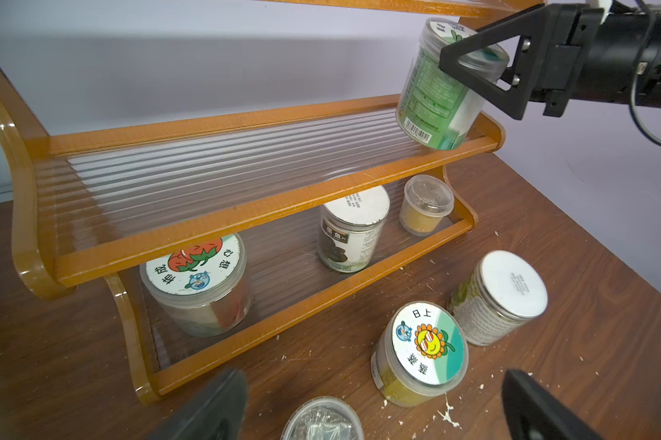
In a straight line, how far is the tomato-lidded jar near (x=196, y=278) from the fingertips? 20.8 cm
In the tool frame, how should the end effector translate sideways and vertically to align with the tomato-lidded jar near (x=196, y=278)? left 15.3 cm, then down 6.0 cm
